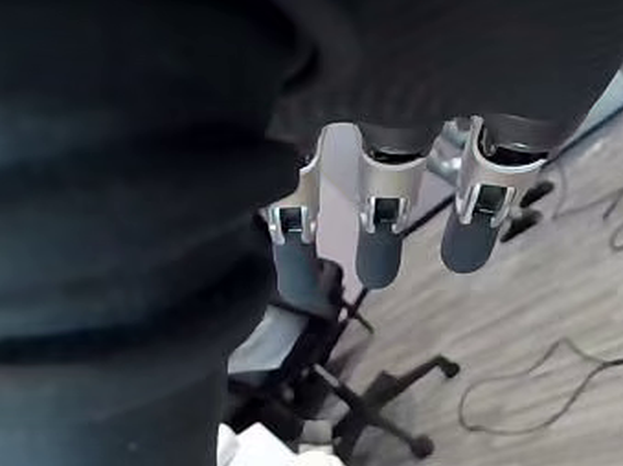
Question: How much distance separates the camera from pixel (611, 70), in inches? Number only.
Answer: 3.3

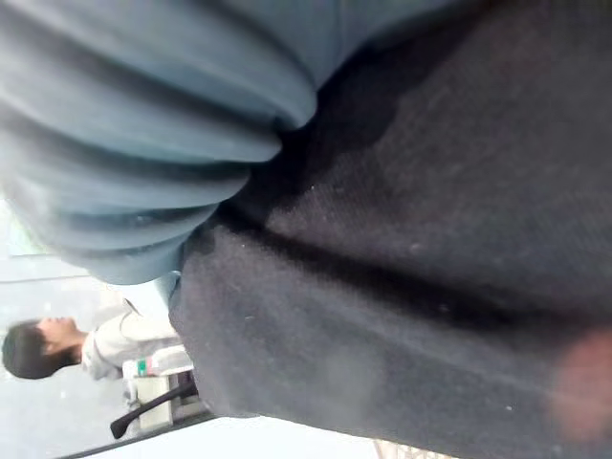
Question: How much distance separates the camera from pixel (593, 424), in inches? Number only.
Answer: 2.6

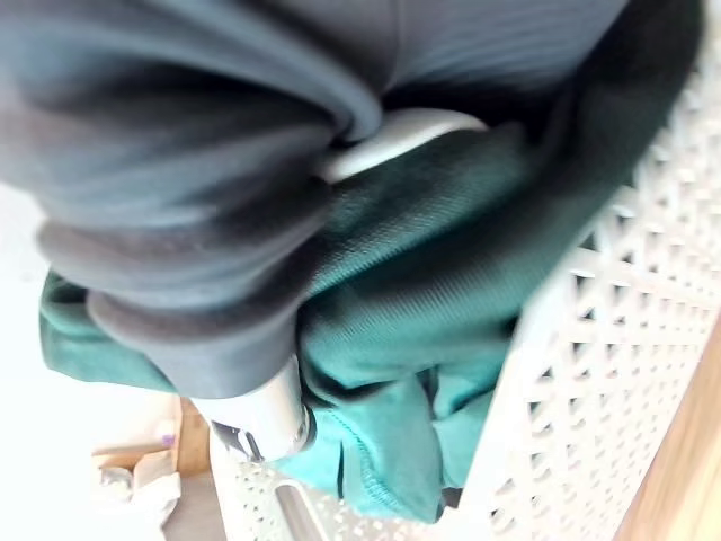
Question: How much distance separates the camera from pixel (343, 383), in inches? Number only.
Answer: 3.3

